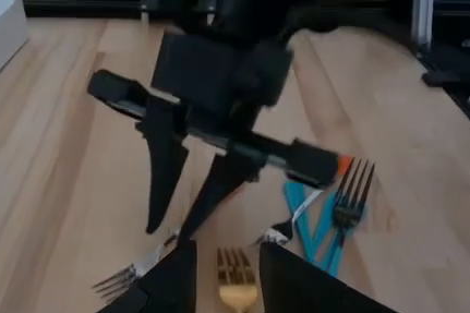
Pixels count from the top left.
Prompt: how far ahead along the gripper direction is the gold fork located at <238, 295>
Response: 11.3 centimeters.

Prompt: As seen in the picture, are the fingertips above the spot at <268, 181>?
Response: No.

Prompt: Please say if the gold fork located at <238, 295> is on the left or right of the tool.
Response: Right.

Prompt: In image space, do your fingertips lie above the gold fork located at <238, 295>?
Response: Yes.

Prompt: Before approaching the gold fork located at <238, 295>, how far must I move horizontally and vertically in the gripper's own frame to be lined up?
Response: Right by 1.6 centimeters; down by 9.2 centimeters.

